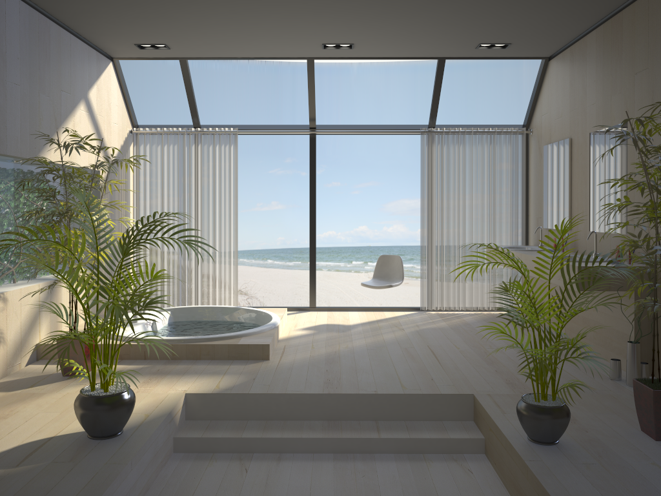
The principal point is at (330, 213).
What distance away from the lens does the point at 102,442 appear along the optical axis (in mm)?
2865

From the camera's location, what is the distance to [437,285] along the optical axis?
21.3 feet

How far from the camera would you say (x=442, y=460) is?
10.7ft

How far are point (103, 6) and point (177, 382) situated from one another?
9.54 ft

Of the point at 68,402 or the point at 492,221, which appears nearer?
the point at 68,402

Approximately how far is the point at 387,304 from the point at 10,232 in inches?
582

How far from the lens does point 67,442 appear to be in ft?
9.43

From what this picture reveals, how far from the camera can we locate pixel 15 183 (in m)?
4.24

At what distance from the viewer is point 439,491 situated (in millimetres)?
2911

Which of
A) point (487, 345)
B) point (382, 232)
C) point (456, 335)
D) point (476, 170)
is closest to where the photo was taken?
point (487, 345)

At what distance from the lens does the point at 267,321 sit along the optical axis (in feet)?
18.2

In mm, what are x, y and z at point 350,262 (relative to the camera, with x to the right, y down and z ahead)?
(583, 1445, 16912)

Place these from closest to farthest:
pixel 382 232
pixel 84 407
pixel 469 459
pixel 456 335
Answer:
pixel 84 407 → pixel 469 459 → pixel 456 335 → pixel 382 232

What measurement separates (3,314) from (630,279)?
3976 millimetres

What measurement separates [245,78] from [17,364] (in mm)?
13328

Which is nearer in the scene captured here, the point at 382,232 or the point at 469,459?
the point at 469,459

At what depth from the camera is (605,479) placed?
248 centimetres

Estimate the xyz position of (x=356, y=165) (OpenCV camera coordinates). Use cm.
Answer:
(77, -144, 1689)

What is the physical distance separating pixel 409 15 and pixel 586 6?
1.37m

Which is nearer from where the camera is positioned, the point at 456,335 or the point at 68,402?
the point at 68,402

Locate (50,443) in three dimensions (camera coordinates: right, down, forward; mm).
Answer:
(-1399, 1147, 2856)

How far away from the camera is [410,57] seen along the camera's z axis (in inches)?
234

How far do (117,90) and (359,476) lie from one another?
4759 mm
